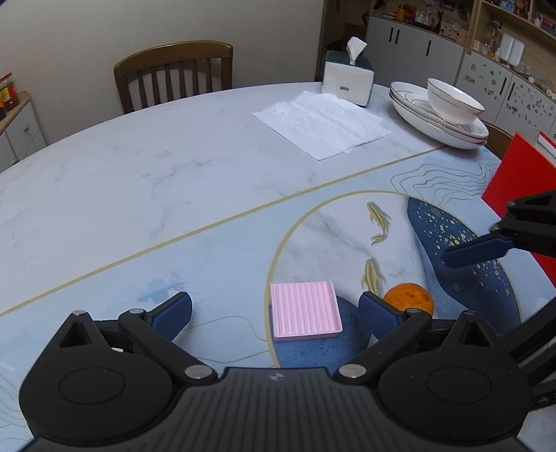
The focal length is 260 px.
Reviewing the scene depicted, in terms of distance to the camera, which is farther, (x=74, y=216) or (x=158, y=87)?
(x=158, y=87)

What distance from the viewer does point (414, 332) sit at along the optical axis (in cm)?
7.8

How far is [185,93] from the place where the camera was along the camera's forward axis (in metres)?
0.927

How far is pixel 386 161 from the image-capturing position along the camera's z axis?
11.91 inches

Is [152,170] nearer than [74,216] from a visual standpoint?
No

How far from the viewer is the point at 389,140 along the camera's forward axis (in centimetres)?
34.4

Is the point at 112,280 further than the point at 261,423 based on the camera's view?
Yes

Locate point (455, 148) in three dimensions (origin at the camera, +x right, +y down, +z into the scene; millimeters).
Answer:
(311, -138, 370)

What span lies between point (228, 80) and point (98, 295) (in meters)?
0.960

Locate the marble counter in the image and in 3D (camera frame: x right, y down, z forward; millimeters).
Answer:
(146, 180), at (-138, -48, 248)

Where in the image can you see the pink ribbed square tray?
(304, 310)

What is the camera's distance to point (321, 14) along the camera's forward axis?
943 mm

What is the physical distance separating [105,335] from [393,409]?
9.5 centimetres

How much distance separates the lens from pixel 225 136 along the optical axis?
0.311 metres

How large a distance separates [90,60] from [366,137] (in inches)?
38.38

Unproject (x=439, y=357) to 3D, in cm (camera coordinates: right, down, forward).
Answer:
(4.4, 3.5, 5.5)

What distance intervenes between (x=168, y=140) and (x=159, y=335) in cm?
28.6

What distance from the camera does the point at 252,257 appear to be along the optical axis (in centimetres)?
19.6

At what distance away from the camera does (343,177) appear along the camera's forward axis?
0.888 ft
